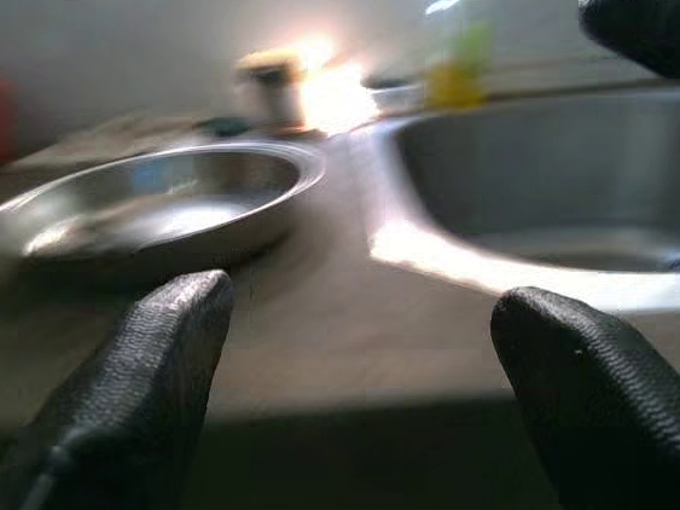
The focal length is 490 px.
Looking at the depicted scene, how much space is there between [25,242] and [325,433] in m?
0.219

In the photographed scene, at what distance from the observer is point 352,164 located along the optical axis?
41.6 centimetres

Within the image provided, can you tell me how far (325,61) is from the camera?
63.8 centimetres

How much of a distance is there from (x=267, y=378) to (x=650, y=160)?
603 mm

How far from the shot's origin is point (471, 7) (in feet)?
1.818

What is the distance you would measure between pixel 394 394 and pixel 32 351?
0.152 metres

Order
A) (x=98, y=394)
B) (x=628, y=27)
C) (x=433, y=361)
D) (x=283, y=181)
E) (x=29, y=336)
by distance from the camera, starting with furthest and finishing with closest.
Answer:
(x=283, y=181), (x=29, y=336), (x=433, y=361), (x=628, y=27), (x=98, y=394)

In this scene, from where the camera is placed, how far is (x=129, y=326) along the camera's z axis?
0.071 metres

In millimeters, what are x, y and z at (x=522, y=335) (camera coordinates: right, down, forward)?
(34, 15, 92)

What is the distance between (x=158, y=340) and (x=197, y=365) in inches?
0.51

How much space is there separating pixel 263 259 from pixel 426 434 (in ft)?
0.445

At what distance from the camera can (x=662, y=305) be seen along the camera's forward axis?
0.624ft

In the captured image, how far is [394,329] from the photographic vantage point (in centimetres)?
19.3

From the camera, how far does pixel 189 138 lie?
1.885 ft

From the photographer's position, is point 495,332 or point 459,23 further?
point 459,23

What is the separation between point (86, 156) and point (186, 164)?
0.265 metres

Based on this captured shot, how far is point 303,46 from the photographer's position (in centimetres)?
63.3

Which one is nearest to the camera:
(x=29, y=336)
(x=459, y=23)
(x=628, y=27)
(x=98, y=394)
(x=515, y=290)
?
(x=98, y=394)

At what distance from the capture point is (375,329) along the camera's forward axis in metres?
0.194

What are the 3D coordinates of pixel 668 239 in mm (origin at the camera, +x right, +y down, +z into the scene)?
(398, -18, 601)

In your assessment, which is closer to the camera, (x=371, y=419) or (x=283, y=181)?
(x=371, y=419)

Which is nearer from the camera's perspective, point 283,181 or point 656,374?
point 656,374

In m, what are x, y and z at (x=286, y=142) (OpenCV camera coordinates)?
(-0.058, -0.123, 0.533)
